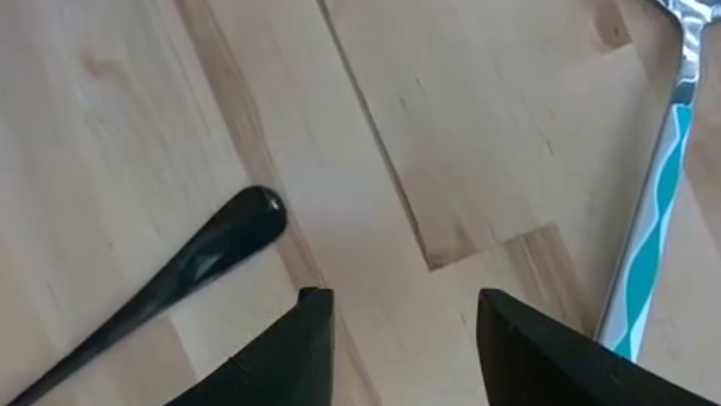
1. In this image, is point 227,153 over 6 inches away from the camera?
yes
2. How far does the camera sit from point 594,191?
Seen from the camera, point 594,191 lies at a depth of 6.9 inches.
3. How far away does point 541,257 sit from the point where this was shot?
The distance from the camera to point 541,257 is 7.0 inches.
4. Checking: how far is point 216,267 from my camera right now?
The distance from the camera to point 216,267 is 7.3 inches.
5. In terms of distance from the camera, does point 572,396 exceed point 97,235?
no
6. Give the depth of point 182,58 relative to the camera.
The range from the camera to point 182,58 is 7.3 inches.
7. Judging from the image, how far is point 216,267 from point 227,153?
Point 227,153 lies at a distance from point 216,267 of about 1.5 inches.
